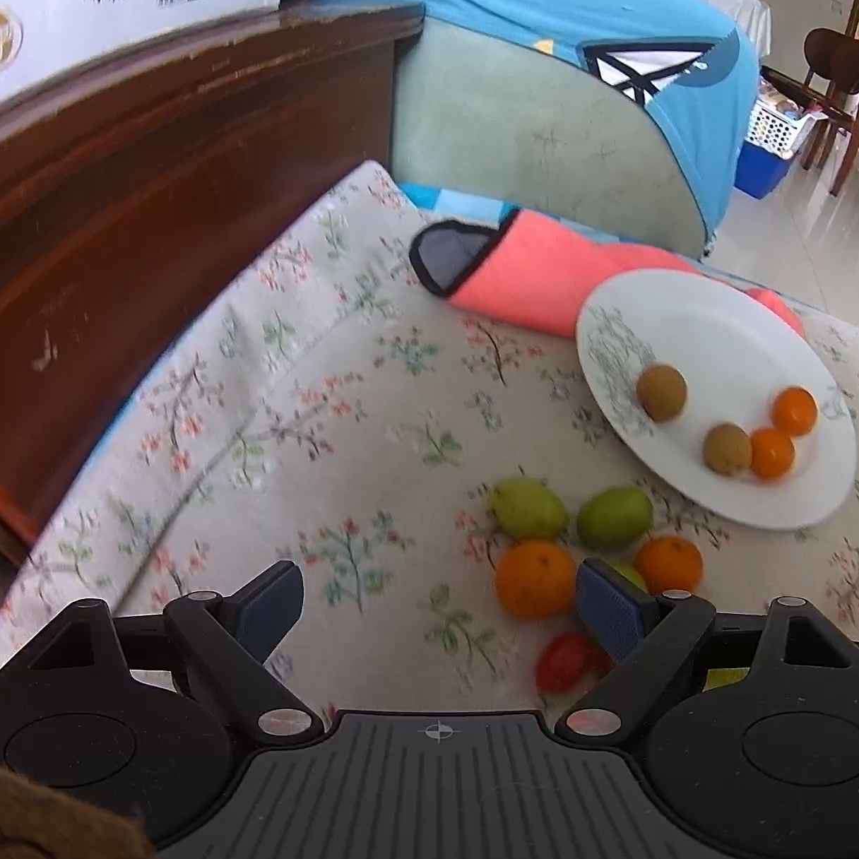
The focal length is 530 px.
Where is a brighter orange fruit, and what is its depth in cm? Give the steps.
Pixel: (536, 576)
Endpoints: (535, 540), (535, 618)
Span in pixels = 618 - 540 = 78 px
Physical span ≈ 3.1 cm
Depth = focal length × physical span / span in pixels = 530 × 3.1 / 78 = 21.1 cm
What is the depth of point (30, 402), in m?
0.178
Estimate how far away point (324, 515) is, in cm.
23.2
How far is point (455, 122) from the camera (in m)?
0.421
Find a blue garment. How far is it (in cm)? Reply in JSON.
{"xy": [646, 37], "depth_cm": 30.3}
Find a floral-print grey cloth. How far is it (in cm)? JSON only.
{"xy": [332, 420], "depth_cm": 26.5}
